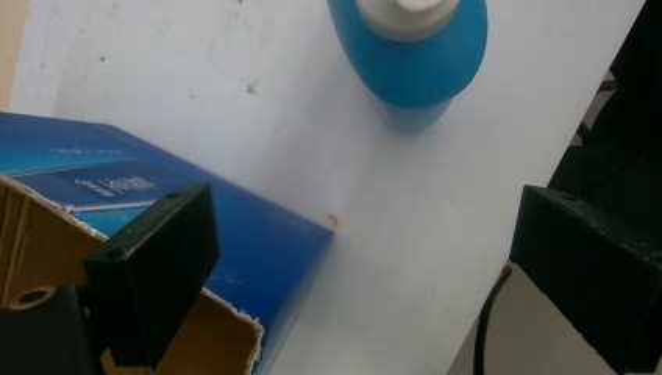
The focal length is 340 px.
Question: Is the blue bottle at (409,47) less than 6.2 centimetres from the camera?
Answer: No.

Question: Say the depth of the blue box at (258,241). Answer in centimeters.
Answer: 21.8 centimetres.

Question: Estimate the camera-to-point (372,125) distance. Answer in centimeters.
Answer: 28.3 centimetres.

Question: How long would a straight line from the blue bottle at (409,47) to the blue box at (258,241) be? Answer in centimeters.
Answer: 15.4 centimetres.

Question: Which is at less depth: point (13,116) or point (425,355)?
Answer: Point (13,116).

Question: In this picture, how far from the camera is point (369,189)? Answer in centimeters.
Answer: 29.0 centimetres.

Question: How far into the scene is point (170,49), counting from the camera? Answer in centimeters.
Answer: 30.7 centimetres.

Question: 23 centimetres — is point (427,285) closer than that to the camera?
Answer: No.

